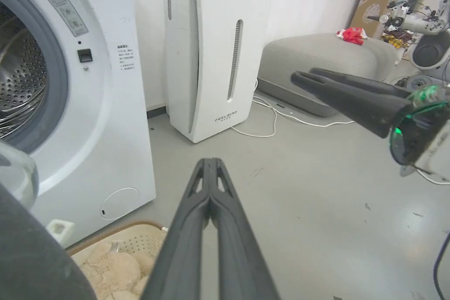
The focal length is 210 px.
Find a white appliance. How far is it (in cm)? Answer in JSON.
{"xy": [215, 29], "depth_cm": 69.0}
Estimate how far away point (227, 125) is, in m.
1.042
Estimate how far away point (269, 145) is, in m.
1.041
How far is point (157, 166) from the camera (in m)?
0.856
